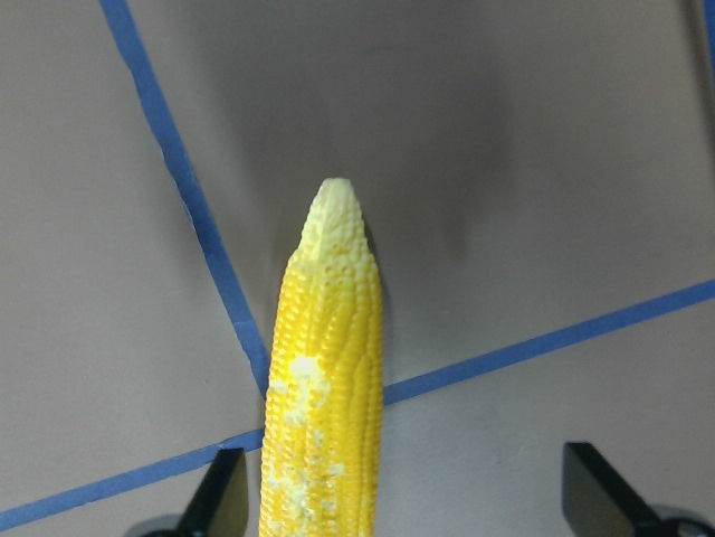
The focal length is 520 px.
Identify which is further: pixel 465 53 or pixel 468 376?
pixel 468 376

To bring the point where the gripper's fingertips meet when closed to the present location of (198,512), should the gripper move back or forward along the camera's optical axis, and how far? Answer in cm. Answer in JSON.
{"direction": "back", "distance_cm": 4.8}

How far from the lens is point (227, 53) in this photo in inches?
8.22

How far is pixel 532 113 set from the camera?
22.4 cm

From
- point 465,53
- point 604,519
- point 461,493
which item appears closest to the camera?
point 604,519

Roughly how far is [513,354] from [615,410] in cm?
6.4

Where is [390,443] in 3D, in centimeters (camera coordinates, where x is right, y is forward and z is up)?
(1.5, 25.7, -8.6)

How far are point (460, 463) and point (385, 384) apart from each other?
0.196 feet

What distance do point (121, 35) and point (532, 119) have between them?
172mm

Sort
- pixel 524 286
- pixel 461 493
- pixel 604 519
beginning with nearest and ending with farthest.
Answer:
pixel 604 519
pixel 524 286
pixel 461 493

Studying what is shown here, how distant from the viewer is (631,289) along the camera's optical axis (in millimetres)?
248

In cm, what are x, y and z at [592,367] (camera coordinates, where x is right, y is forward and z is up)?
(11.5, 25.6, -4.8)

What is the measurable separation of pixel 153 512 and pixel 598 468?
21.8cm

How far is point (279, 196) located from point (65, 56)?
99mm

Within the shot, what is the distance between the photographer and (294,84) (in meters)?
0.21

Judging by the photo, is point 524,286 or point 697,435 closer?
point 524,286

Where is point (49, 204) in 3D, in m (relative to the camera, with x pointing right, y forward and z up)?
(-0.130, 0.217, 0.028)

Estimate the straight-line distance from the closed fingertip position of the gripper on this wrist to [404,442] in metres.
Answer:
0.10

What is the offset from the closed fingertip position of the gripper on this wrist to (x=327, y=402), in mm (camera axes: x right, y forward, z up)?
(-25, 37, 7)

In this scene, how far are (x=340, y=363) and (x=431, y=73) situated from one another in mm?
125

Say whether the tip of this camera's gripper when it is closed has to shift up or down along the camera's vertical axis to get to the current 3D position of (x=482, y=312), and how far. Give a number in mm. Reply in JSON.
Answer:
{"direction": "up", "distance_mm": 38}

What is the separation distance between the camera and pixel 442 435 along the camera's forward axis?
0.26 meters

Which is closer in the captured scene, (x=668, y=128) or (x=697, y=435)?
(x=668, y=128)

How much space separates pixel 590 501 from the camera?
0.13m

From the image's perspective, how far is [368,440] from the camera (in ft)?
0.69

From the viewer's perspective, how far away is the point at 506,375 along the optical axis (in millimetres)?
254

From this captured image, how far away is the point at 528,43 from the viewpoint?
0.713ft
